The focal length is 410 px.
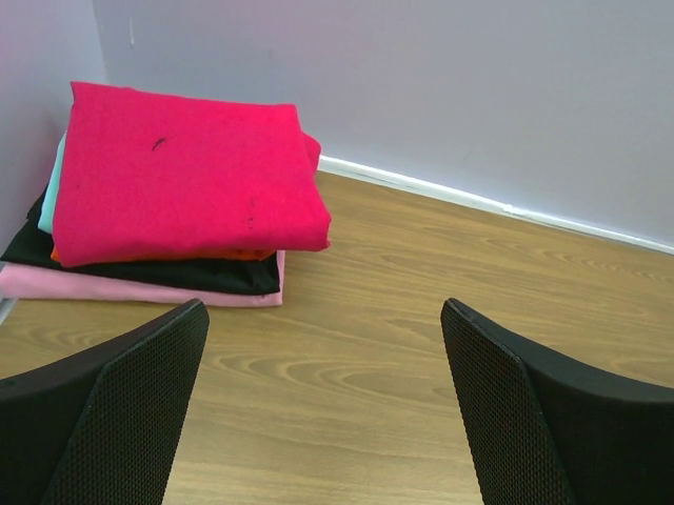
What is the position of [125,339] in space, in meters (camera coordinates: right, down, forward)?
(-0.054, 0.021, 0.104)

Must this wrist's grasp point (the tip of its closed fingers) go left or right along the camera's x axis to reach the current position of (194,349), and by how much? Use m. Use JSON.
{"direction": "left", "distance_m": 0.042}

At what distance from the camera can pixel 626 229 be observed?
2.267ft

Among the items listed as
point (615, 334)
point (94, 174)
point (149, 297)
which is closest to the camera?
point (94, 174)

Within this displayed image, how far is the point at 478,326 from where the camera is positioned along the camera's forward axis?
114 millimetres

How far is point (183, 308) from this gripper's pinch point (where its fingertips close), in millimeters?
47

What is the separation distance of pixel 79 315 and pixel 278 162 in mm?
238

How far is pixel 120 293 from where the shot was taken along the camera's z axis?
38.7 centimetres

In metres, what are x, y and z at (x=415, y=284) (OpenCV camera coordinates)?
(0.093, 0.033, 0.506)

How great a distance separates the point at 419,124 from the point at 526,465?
21.65 inches

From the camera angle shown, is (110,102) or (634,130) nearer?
(110,102)

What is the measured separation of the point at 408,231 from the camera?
1.847 feet

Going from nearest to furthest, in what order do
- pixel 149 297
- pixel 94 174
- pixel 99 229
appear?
pixel 99 229
pixel 94 174
pixel 149 297

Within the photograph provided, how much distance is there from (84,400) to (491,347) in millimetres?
90

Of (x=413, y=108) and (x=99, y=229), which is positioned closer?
(x=99, y=229)

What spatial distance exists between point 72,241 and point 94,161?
0.268ft

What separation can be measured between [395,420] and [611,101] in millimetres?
485

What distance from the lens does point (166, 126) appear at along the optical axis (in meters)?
0.418

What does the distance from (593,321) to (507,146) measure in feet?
0.877

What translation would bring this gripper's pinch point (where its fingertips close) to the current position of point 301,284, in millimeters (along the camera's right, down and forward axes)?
(-36, 12, 316)

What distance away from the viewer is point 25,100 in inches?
15.72

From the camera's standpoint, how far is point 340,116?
1.898 ft

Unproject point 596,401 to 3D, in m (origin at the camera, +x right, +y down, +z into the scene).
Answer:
(0.038, 0.021, 0.060)

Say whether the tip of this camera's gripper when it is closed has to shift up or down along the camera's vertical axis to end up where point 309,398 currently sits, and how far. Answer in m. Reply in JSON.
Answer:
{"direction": "down", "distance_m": 0.113}

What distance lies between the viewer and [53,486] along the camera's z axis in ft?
0.235

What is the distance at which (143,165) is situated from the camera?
380 mm

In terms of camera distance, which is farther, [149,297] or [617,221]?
[617,221]
